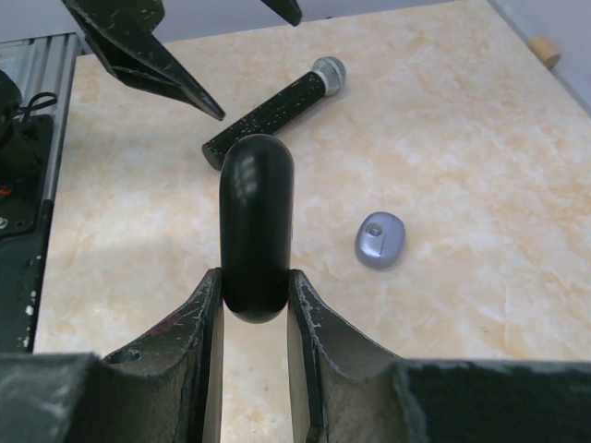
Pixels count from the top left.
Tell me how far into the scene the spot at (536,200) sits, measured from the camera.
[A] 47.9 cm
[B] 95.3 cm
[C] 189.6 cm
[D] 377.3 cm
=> [A] 47.9 cm
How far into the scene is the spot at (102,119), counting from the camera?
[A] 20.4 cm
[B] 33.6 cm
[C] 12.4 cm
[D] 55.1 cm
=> [D] 55.1 cm
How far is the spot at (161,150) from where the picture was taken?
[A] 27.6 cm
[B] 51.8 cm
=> [B] 51.8 cm
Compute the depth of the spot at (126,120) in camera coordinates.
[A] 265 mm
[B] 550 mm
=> [B] 550 mm
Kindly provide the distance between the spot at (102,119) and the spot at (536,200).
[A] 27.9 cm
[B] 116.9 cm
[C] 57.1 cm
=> [C] 57.1 cm
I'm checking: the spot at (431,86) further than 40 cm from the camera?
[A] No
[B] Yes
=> [B] Yes
